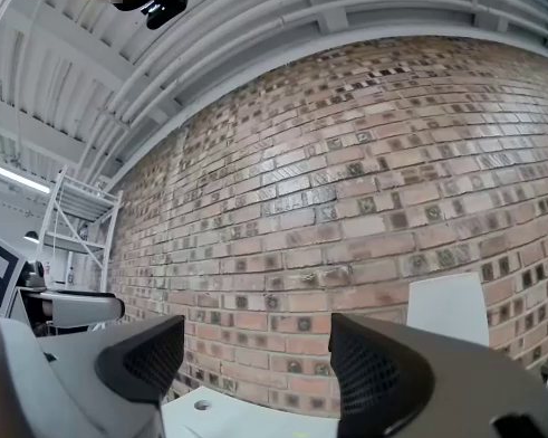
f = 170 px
Kindly provide the distance between the spot at (271,267) and the spot at (304,178). Use meters. Digits only. Answer: 0.307
depth of the spot at (330,143)
Use meters. Digits only. Answer: 0.555
Estimate depth: the spot at (304,178). Use meters. Digits only. Answer: 0.553
